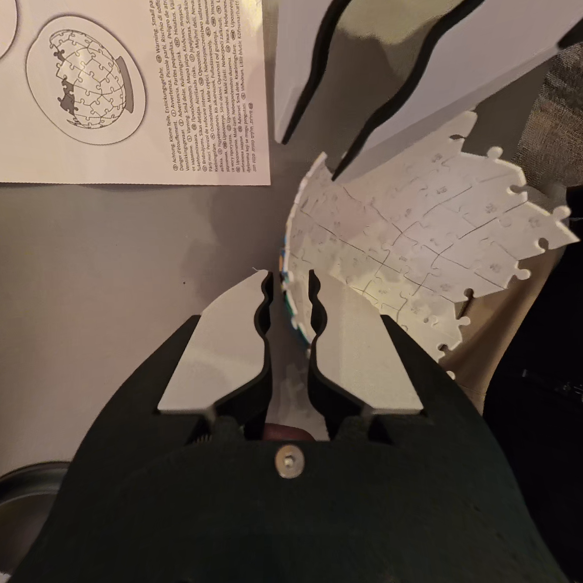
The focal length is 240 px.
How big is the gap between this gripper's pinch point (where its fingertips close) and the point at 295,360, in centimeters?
8.0

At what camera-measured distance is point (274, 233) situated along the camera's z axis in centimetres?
16.2

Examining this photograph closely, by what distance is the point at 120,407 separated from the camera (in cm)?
6.2

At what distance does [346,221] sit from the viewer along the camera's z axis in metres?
0.15

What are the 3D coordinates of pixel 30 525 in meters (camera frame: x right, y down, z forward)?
(-0.169, 0.151, 0.158)

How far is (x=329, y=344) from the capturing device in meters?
0.08

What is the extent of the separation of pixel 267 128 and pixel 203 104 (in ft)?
0.12

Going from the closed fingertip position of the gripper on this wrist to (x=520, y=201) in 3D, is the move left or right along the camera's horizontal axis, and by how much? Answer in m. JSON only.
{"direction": "right", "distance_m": 0.109}

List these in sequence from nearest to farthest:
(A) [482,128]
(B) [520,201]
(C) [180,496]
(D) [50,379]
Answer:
(C) [180,496] < (B) [520,201] < (D) [50,379] < (A) [482,128]

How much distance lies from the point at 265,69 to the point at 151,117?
68 millimetres

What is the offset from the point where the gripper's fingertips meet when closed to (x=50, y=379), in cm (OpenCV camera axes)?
(-14.9, 6.4, 0.8)

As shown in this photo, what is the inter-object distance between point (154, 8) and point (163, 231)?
105 millimetres

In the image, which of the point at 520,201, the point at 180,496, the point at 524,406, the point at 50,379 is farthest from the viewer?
the point at 524,406

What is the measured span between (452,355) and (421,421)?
0.25 meters

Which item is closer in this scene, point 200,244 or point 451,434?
point 451,434

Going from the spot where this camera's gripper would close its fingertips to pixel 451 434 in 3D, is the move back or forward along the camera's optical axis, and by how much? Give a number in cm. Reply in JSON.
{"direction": "back", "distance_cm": 8.6}

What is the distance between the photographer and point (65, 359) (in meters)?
0.15

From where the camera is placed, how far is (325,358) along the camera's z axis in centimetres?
7.5

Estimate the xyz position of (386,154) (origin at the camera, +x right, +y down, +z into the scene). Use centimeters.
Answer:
(3.3, -4.8, 8.5)

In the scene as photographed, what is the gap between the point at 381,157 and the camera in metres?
0.09

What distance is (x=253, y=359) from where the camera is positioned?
75 millimetres

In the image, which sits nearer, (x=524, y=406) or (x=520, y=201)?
(x=520, y=201)

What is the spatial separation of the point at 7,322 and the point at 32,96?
118 millimetres

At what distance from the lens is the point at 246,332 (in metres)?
0.09

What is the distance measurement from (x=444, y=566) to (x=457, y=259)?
0.475ft

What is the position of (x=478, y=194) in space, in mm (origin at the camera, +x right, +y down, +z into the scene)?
(96, -50, 125)
